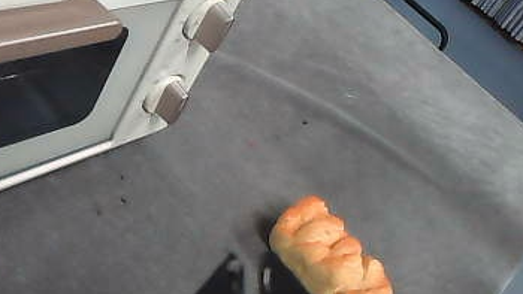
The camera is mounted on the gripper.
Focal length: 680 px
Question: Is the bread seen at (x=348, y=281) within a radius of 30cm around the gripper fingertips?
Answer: no

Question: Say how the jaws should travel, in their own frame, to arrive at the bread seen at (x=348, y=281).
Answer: right by 7.2cm; down by 22.9cm; forward by 33.1cm

